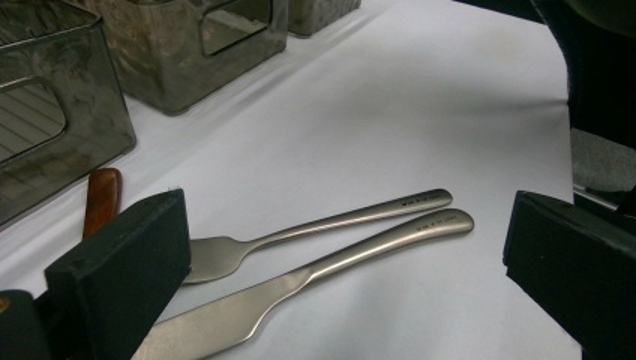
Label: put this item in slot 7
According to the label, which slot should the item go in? Slot 7
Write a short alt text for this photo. Gripper jaws over cutlery beside clear bins
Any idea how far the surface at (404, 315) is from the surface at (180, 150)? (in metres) 0.163 m
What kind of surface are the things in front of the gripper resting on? A plain white surface
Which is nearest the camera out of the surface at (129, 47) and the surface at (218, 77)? the surface at (129, 47)
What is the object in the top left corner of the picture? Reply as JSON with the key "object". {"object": "transparent grey plastic bin"}
